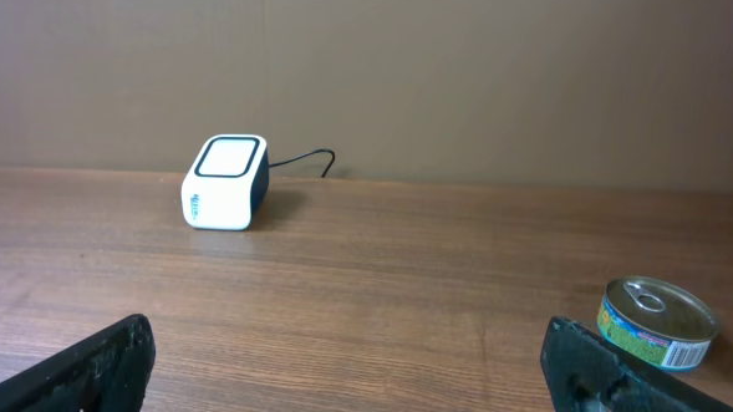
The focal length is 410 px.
Input: Is the can positioned to the left or right of the gripper in this frame?
Output: Right.
Input: the depth at the can? In cm, please.
Output: 30.2 cm.
